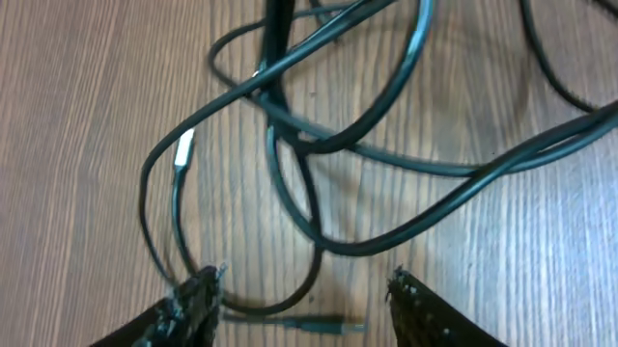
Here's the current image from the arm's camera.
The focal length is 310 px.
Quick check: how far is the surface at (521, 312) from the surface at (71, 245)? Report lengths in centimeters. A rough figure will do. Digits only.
31
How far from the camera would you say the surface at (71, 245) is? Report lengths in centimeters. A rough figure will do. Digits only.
24
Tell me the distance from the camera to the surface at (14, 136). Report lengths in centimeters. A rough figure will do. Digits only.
27
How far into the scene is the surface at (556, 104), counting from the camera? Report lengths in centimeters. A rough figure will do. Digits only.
19
